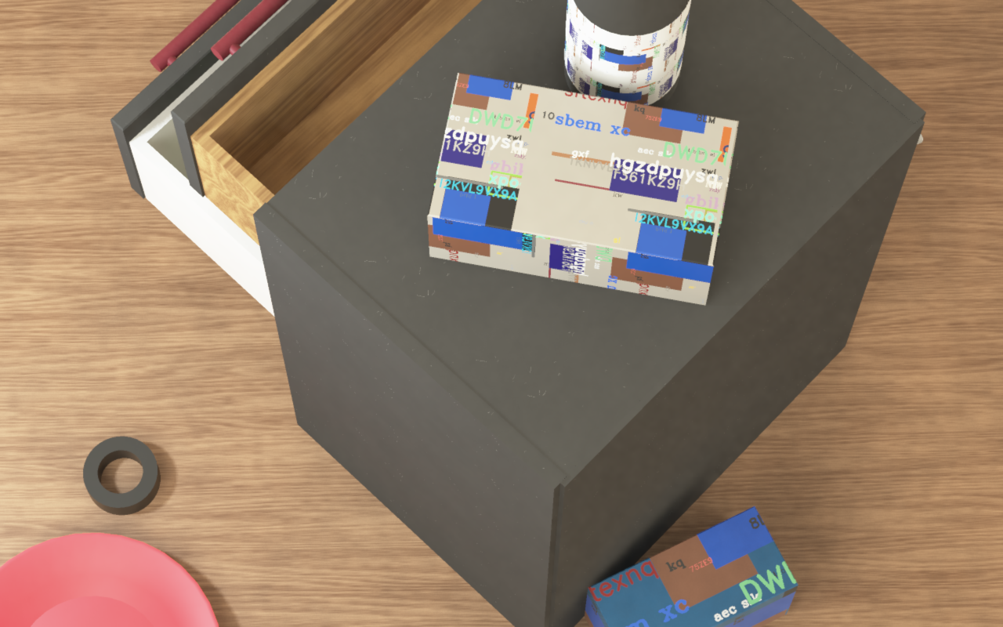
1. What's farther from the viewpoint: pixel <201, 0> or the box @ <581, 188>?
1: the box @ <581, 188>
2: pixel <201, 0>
2
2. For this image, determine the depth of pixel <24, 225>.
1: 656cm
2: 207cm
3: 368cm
2
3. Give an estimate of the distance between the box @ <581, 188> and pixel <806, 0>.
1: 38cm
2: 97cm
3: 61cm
3
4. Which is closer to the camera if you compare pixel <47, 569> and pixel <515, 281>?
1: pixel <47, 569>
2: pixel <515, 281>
2
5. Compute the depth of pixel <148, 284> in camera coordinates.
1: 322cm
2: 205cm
2
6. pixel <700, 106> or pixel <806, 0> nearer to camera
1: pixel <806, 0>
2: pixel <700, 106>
2
